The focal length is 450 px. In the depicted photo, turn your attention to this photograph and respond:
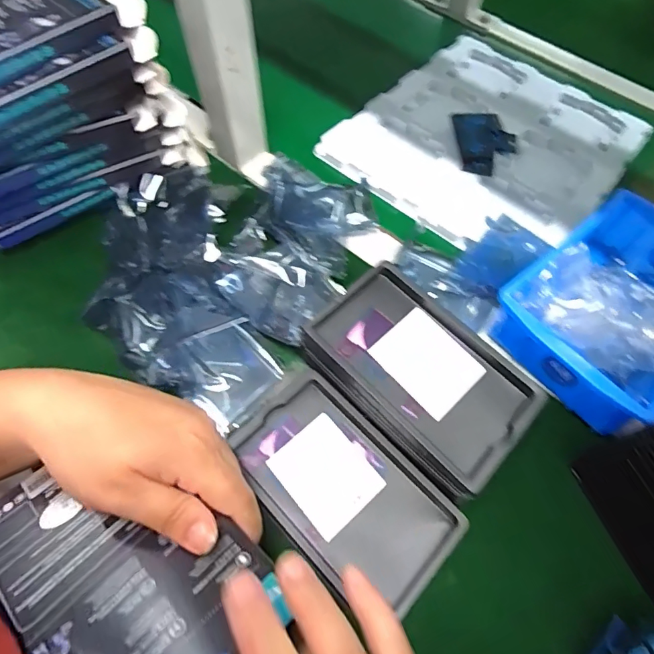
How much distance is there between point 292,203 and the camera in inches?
16.86

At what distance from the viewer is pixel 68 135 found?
360 millimetres

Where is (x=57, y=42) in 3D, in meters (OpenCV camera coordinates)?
(-0.181, -0.193, 0.304)

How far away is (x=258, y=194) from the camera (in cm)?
42.3

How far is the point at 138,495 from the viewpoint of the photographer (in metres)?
0.227

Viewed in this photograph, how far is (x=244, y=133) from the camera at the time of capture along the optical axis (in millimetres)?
452

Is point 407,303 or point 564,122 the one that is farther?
point 564,122

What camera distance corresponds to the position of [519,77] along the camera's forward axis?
563 millimetres

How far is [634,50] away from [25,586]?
0.981 metres

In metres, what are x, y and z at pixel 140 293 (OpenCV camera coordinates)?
(-0.158, -0.030, 0.399)

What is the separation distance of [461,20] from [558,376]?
606 mm

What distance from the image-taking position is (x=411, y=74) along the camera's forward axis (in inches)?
21.46

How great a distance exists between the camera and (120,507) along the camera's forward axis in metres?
0.225

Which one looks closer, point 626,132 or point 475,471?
point 475,471

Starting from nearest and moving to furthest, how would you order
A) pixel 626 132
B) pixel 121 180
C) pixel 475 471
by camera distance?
pixel 475 471 < pixel 121 180 < pixel 626 132

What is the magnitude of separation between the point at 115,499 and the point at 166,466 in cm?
2.5

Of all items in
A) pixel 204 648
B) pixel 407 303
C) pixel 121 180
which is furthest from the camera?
pixel 121 180

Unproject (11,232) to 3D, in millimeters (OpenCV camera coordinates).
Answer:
(-267, -83, 403)

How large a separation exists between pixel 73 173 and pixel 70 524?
288 millimetres

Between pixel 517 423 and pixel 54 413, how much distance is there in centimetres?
27.5

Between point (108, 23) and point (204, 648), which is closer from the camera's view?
point (204, 648)

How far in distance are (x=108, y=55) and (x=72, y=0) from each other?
45mm

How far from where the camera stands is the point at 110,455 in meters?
0.226
